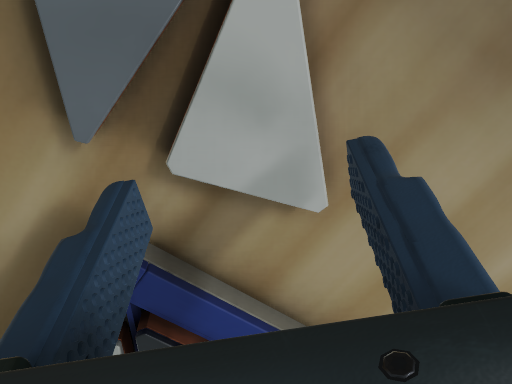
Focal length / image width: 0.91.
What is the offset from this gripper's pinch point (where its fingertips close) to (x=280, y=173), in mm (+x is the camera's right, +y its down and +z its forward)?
(13, -5, 22)

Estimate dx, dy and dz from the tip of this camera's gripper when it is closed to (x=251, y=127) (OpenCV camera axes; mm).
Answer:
(2, -21, 13)

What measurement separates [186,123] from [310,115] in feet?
0.143

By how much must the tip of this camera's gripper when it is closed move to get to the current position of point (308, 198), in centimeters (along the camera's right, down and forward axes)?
(2.4, 0.4, 2.8)

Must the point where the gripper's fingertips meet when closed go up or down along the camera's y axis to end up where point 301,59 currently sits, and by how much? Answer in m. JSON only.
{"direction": "up", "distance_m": 0.042}

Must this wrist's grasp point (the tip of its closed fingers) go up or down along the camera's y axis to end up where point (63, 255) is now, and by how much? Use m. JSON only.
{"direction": "down", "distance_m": 0.018}

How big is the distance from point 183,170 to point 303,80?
5.4 cm

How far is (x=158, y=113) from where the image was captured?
7.02 inches

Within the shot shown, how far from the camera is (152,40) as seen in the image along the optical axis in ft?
0.494

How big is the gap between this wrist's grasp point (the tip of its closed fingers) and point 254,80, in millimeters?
36

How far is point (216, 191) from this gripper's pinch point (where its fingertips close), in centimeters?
4.5

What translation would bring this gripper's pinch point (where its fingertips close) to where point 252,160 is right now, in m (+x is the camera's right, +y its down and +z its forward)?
(0.002, -0.010, 0.019)

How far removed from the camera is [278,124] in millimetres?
165

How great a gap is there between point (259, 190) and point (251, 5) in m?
0.066

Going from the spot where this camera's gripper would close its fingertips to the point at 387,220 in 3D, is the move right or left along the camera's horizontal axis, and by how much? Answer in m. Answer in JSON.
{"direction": "right", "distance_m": 0.033}

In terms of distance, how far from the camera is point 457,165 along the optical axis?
7.51 inches

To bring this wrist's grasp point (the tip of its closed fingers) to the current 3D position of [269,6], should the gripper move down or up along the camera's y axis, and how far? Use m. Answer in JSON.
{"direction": "up", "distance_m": 0.056}

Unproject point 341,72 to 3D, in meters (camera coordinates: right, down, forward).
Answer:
(0.031, -0.044, 0.171)

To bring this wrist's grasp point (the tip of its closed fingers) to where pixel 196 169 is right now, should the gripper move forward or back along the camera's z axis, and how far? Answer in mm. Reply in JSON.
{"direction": "forward", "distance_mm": 21}

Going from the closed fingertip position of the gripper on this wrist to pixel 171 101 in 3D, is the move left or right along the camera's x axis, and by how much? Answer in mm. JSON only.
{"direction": "left", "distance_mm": 28}
